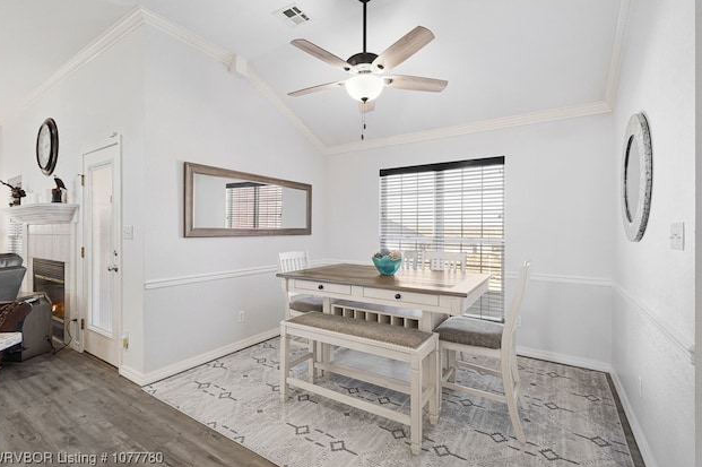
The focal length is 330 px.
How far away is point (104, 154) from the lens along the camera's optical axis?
3.04 meters

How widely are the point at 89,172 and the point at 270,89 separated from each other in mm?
2016

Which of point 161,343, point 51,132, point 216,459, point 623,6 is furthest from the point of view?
point 51,132

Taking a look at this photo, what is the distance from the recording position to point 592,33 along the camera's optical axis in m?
2.49

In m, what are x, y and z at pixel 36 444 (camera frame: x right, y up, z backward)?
(-1.83, -1.23, -1.95)

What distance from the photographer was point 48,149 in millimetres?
3878

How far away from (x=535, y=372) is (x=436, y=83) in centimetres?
260

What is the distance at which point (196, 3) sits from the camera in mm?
2582

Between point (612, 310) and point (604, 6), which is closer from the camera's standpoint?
point (604, 6)

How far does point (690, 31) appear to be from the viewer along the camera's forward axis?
4.20ft

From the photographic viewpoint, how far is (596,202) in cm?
305

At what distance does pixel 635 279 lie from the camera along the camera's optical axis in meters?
2.15

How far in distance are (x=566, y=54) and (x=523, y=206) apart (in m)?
1.36

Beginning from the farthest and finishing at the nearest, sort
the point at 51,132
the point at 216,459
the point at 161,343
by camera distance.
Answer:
the point at 51,132 > the point at 161,343 > the point at 216,459

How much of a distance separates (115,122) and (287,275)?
2.04m

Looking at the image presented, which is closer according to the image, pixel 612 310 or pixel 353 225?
pixel 612 310

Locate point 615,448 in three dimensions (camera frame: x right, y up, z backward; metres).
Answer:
(1.53, -1.24, -1.95)

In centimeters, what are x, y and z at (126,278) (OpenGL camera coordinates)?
(-191, -38, -284)

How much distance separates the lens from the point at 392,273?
270cm

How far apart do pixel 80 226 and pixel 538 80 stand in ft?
15.1

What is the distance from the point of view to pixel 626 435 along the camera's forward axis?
2062 mm

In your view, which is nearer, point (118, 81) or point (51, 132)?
point (118, 81)

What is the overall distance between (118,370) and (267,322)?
1414 millimetres
